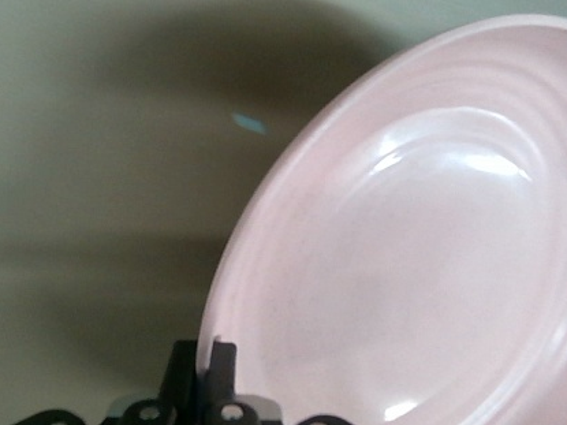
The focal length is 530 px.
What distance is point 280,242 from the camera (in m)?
0.164

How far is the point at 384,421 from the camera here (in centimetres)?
21.5

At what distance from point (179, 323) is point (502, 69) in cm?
18.0

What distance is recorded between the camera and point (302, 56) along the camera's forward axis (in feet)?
0.740

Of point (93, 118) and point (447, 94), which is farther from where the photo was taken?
point (93, 118)

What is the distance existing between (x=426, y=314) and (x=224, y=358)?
0.298ft

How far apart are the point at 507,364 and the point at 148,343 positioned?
0.530 feet

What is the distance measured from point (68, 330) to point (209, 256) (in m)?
0.074

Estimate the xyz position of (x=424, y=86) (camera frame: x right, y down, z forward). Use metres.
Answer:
(0.042, -0.038, 0.162)

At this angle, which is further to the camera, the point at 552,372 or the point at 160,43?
the point at 552,372

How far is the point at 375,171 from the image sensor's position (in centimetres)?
17.5

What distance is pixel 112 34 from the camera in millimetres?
197

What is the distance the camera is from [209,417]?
4.65 inches

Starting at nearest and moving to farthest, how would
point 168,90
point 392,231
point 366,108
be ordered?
point 366,108
point 392,231
point 168,90

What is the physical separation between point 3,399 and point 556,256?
10.03 inches

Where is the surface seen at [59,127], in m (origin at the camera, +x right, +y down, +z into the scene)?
(-0.090, -0.034, 0.204)

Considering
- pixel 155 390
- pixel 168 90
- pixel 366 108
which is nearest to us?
pixel 366 108

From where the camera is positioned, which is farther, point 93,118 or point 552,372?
point 552,372

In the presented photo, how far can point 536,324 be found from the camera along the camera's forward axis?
22.7 cm

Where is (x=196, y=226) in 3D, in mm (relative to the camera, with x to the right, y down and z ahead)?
(-40, 6, 242)

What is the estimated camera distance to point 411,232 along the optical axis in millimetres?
190

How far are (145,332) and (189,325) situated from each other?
2.2cm

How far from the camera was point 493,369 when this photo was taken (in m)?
0.226
